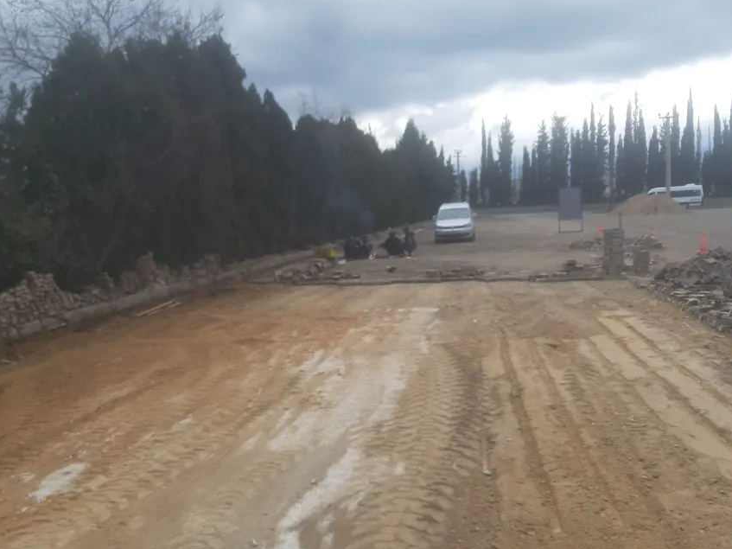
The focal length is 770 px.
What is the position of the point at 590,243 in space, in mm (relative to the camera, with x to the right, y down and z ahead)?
(8838, -1222, 30497)

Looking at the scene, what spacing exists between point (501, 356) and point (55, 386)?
5.73 m

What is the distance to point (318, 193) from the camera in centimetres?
3280

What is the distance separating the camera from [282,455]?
663cm

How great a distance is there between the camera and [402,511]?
17.3 feet

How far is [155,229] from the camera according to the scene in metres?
19.0

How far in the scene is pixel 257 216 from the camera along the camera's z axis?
85.8ft

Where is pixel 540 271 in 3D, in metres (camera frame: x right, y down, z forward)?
(4.72, -0.07, 20.95)

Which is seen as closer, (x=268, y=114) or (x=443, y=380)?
(x=443, y=380)

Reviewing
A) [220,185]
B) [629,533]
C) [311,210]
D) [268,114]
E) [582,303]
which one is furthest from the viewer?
[311,210]

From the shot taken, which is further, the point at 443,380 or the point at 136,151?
the point at 136,151

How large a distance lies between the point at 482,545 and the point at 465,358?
560cm

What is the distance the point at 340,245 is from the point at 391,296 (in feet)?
54.9

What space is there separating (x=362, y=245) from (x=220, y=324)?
1587 cm

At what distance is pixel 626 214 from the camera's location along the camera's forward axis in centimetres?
6052

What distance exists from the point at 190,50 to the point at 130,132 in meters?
4.98

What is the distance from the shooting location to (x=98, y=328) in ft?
46.1

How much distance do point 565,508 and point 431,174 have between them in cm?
6432

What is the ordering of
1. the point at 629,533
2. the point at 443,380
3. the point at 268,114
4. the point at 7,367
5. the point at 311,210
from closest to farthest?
1. the point at 629,533
2. the point at 443,380
3. the point at 7,367
4. the point at 268,114
5. the point at 311,210

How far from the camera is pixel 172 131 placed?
18482 mm

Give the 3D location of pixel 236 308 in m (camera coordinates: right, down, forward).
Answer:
(-2.73, 0.71, 16.24)

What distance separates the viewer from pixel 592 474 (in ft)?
19.3
